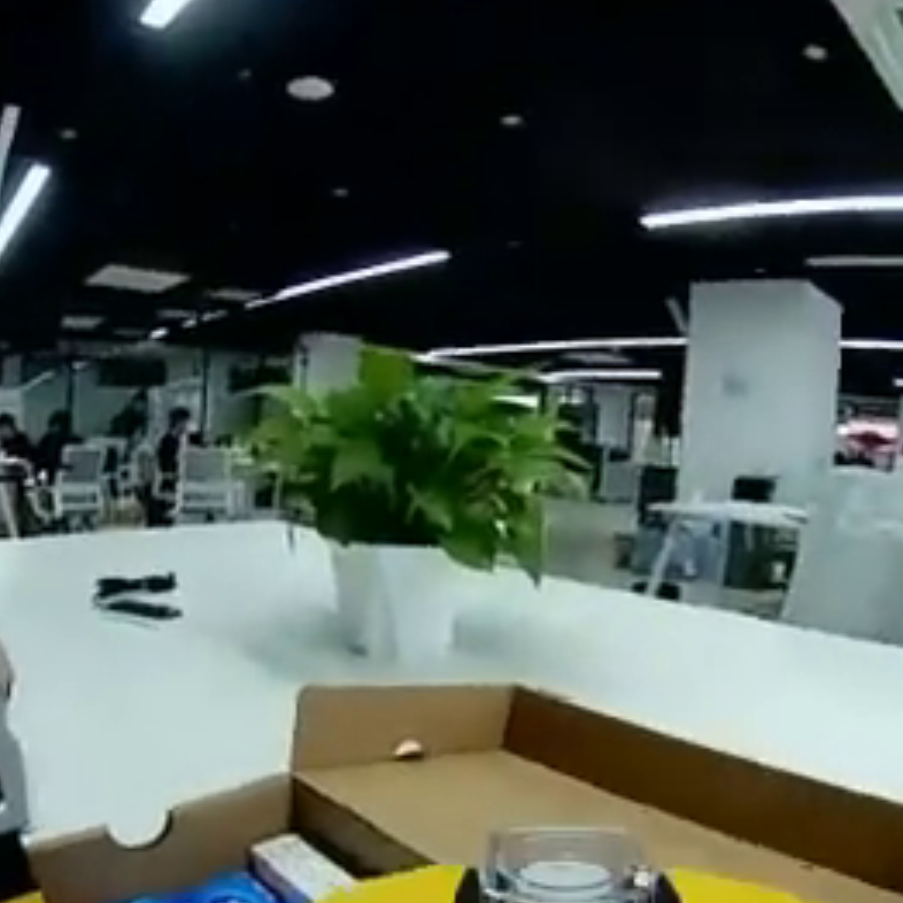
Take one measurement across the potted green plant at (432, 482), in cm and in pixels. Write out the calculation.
Actual span ≈ 27.2 cm
Endpoints: (328, 536), (552, 422)
Span in the image = √((552 - 328)² + (536 - 422)²) = 251 px
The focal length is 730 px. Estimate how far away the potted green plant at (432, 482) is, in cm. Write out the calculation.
Distance = focal length × actual span / span in the image = 730 × 27.2 / 251 = 79.1 cm
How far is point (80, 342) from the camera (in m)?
4.84
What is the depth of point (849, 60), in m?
2.15
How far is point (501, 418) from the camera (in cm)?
77.9
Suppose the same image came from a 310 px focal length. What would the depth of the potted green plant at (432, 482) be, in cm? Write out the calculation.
Distance = focal length × actual span / span in the image = 310 × 27.2 / 251 = 33.6 cm
